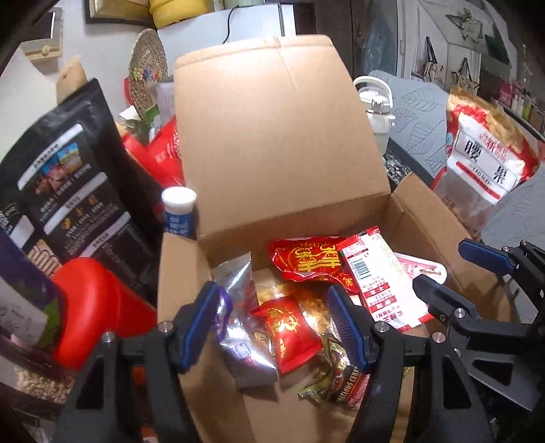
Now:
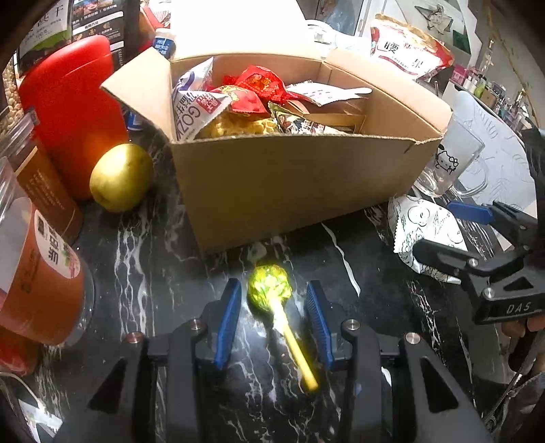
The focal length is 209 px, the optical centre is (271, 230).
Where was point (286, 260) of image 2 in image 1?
out of view
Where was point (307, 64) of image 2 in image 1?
[371, 201]
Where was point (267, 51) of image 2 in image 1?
[320, 202]
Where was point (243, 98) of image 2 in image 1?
[291, 344]
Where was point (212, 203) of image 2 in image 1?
out of view
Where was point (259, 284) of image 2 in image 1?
out of view
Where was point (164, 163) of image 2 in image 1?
hidden
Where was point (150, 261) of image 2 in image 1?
out of view
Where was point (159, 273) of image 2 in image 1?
out of view
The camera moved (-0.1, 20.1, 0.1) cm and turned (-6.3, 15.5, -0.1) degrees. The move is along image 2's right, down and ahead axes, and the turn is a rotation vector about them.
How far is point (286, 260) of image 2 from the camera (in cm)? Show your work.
In image 1: out of view, so can't triangulate
Depth: about 14.5 cm
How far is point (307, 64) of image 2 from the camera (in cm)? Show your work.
In image 1: (371, 201)
Lens distortion: too large to triangulate
Depth: about 25.0 cm
